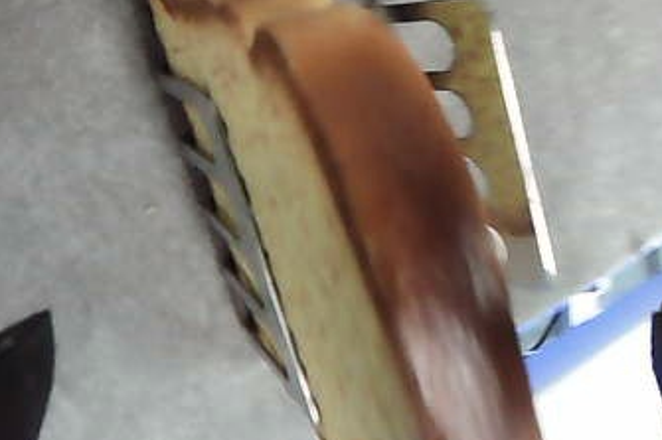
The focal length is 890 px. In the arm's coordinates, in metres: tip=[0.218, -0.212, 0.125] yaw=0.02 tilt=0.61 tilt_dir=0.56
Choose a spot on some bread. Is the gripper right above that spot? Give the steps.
Bread: at (364, 198)
Spot straight below the gripper: (354, 335)
Gap right in the picture ≈ -0.014 m
Gap up in the picture ≈ 0.023 m
Picture right, in the arm's axes = (cos(yaw), sin(yaw)) = (cos(0.02), sin(0.02)) = (1.000, 0.020)
Picture up, in the arm's axes = (-sin(yaw), cos(yaw)) = (-0.020, 1.000)
Move = gap right × picture right + gap up × picture up = -0.014 × (1.000, 0.020) + 0.023 × (-0.020, 1.000) = (-0.014, 0.023) m
Goal = tip + move = (0.218, -0.212) + (-0.014, 0.023) = (0.204, -0.189) m
Distance to move = √((-0.014)² + 0.023²) = 0.027 m
Lined up (within 0.02 m)? 0.027 ≥ 0.02, so no
